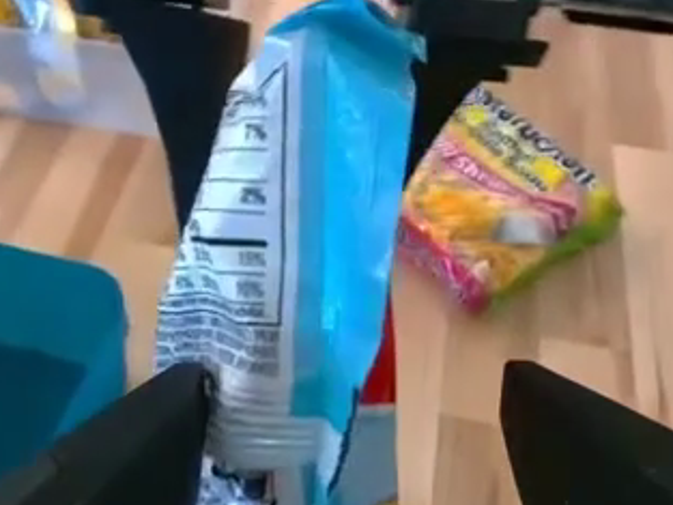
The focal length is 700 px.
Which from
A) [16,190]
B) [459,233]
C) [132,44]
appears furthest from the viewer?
[16,190]

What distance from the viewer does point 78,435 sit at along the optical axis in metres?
0.075

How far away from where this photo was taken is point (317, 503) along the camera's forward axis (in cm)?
10.3

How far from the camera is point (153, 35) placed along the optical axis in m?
0.141

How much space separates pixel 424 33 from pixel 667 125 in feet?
1.157

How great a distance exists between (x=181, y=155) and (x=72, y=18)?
23.1 centimetres

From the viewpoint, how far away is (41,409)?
0.946 feet

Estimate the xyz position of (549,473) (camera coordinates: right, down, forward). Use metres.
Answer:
(0.027, 0.029, 0.091)

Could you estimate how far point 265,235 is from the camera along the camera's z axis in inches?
3.81

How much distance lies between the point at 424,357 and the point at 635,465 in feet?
0.817

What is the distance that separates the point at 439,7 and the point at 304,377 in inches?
3.10

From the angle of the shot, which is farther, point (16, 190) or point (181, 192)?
point (16, 190)

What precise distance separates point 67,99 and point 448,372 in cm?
24.9

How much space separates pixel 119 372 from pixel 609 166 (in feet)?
0.973

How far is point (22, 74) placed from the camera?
36.7cm

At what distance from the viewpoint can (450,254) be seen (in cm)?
32.7

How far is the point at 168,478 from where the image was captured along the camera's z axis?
0.082 meters

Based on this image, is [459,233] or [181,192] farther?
[459,233]

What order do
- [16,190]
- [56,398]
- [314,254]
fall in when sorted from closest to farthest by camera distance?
1. [314,254]
2. [56,398]
3. [16,190]

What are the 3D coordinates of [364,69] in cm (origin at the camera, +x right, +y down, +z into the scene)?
(0.4, -2.5, 9.7)

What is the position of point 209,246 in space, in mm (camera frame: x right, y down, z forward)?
(-18, -1, 99)

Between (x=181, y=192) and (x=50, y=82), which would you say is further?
(x=50, y=82)

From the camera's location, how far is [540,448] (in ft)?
0.307
